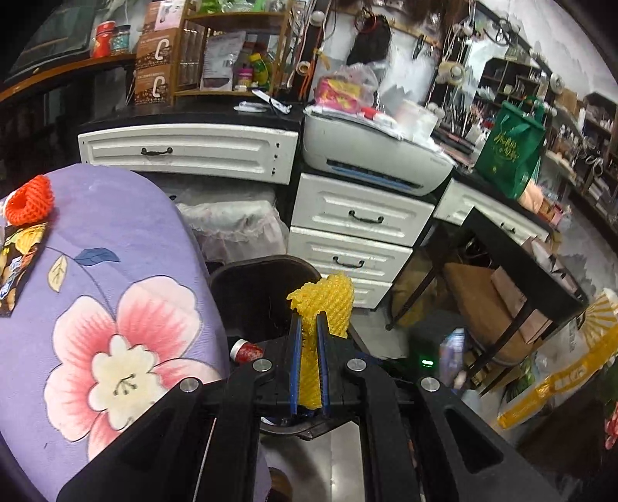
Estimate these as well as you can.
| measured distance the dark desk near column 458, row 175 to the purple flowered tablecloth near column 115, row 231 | 80.2 centimeters. |
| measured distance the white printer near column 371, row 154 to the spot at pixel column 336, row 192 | 15.2 centimeters. |
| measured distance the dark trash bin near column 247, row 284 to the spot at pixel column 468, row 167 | 77.5 centimeters. |
